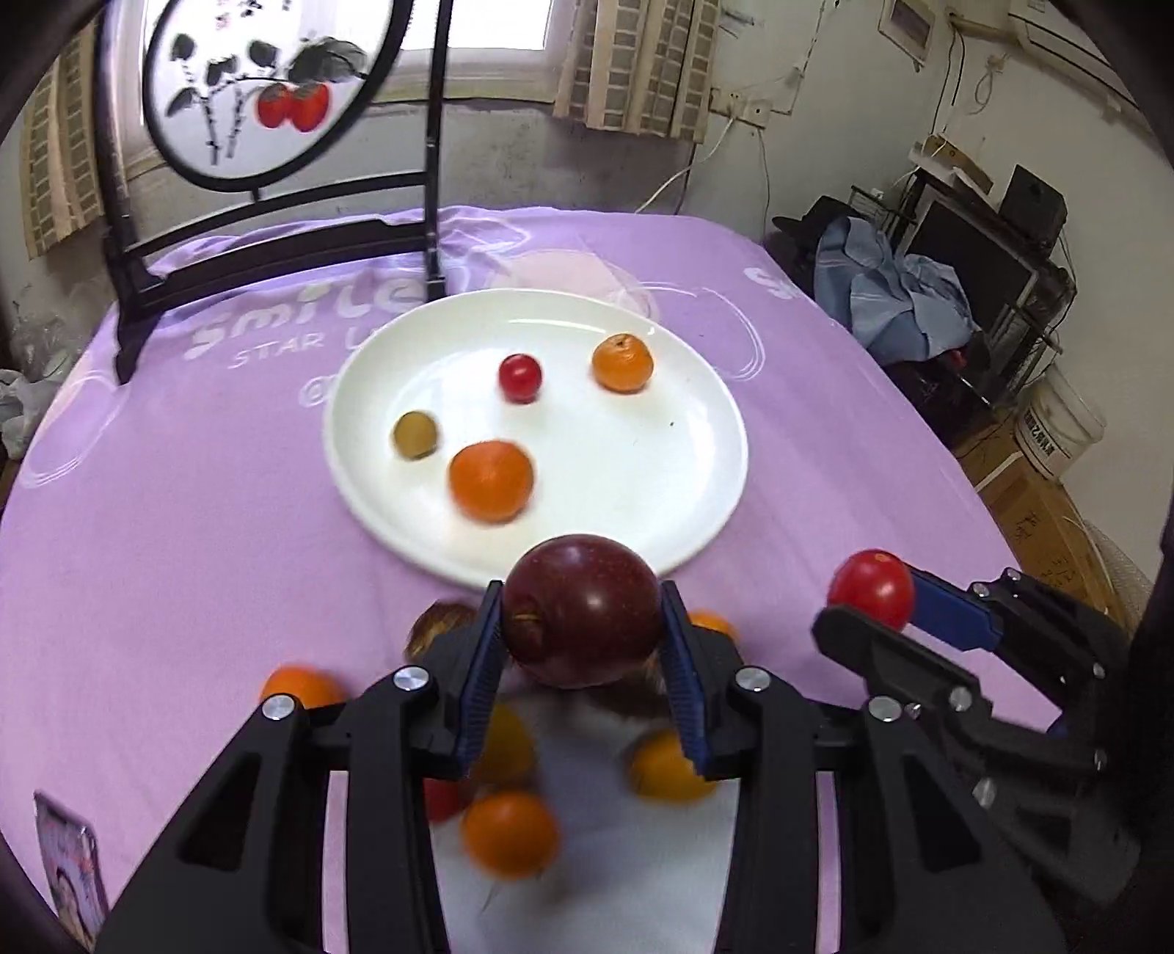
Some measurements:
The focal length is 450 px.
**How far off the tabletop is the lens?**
209mm

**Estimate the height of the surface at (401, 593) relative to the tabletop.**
0mm

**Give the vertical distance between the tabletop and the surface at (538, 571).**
119mm

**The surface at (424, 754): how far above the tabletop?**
126mm

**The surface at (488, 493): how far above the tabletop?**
32mm

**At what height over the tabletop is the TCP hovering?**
85mm

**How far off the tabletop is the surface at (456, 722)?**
125mm

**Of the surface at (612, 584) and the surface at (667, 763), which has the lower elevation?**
The surface at (667, 763)

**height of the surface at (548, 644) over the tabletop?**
114mm

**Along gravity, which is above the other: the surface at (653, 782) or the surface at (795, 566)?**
The surface at (653, 782)

